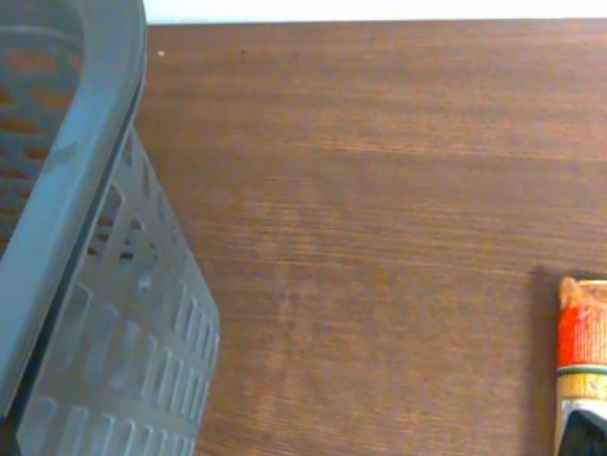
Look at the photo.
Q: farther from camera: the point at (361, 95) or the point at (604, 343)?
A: point at (361, 95)
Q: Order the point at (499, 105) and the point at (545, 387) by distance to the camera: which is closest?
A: point at (545, 387)
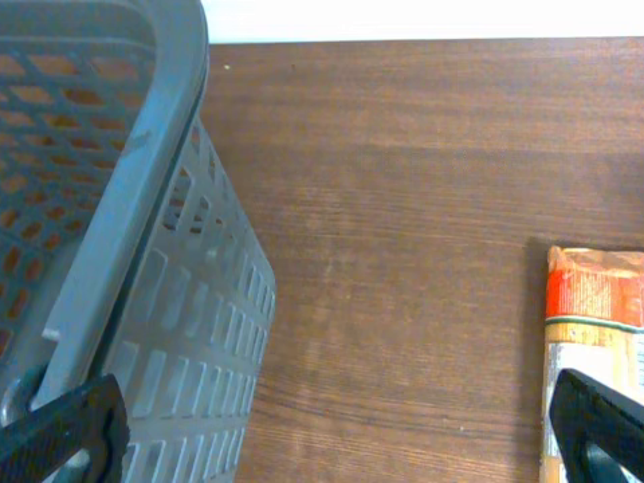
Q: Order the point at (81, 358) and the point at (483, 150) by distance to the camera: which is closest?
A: point at (81, 358)
